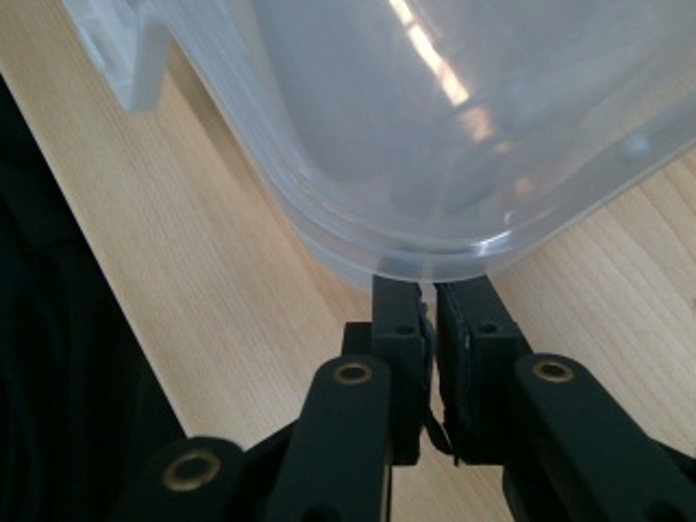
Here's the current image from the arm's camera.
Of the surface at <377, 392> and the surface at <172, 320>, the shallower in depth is the surface at <377, 392>.
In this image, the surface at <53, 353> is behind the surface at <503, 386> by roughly 173 mm.
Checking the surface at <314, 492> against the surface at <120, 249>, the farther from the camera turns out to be the surface at <120, 249>.
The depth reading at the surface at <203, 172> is 235 mm.
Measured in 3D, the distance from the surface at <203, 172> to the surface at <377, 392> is 195 mm.
